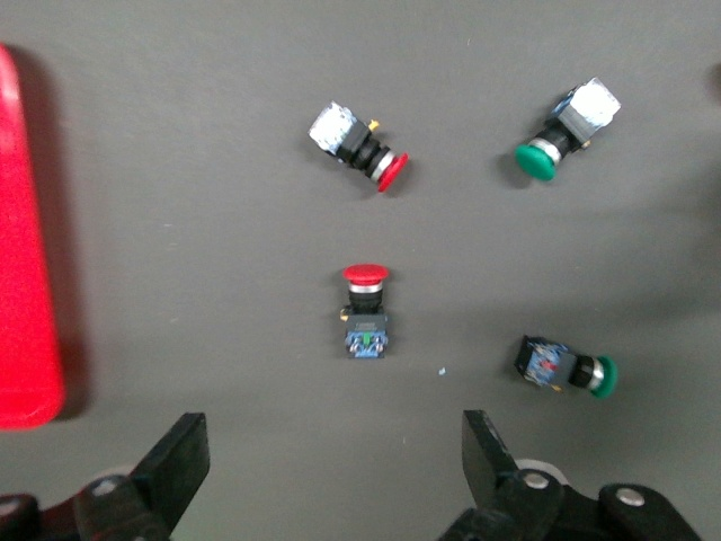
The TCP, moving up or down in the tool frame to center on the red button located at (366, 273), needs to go 45 mm up.
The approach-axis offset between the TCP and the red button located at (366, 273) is 213 mm.
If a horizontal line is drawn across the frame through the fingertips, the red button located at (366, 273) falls above it.
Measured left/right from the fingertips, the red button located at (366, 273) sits 12 mm to the right.
